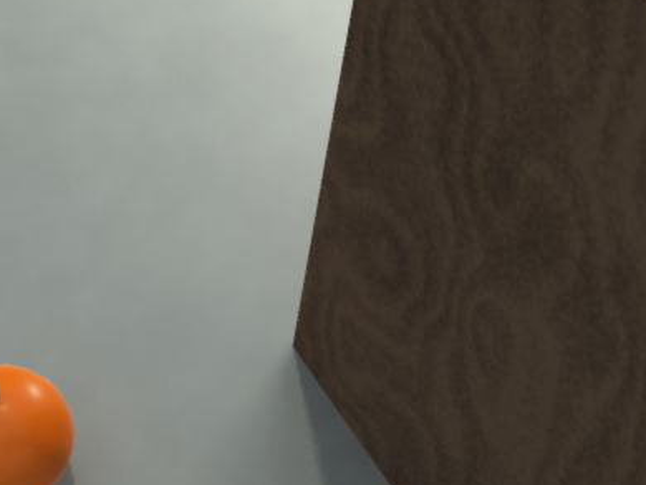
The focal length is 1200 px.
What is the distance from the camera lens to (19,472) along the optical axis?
479 millimetres

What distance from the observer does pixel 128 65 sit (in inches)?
28.15

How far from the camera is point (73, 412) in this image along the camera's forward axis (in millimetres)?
550

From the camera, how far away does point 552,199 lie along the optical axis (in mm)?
376

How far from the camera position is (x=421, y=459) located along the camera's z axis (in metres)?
0.510

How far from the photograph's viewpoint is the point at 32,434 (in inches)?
18.94
